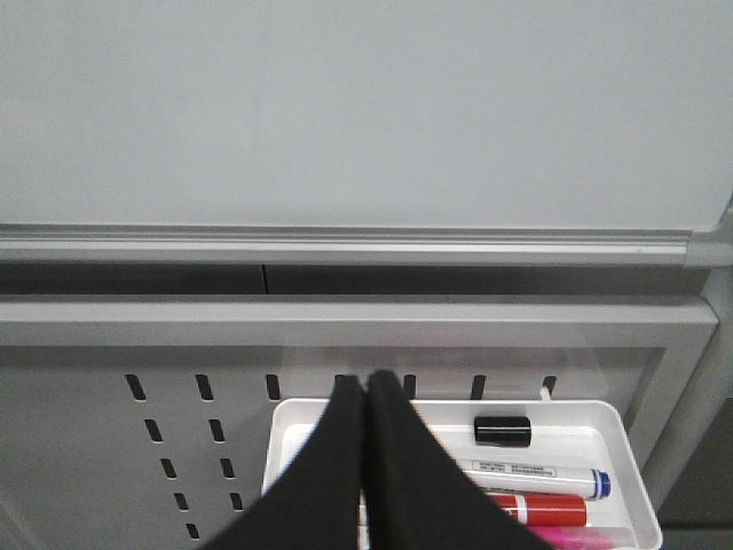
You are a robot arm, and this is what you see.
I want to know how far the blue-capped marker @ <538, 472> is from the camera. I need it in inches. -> The camera is 12.0 inches from the blue-capped marker @ <538, 472>.
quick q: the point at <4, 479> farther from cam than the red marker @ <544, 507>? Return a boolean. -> true
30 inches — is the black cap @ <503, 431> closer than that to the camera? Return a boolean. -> true
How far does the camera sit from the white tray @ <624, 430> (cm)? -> 31.1 centimetres or so.
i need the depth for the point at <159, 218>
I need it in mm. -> 247 millimetres, roughly.
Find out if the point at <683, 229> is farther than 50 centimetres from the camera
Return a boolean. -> false
